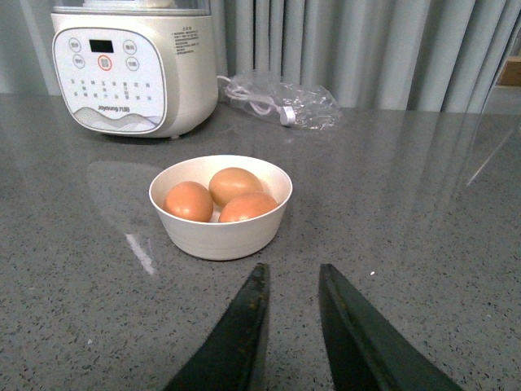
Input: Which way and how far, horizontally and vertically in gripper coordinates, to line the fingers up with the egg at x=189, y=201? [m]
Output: left by 0.066, then down by 0.062
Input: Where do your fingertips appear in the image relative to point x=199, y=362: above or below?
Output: Above.
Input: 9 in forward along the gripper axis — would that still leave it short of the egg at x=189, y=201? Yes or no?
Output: No.
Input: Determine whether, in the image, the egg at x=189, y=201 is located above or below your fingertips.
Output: Above.
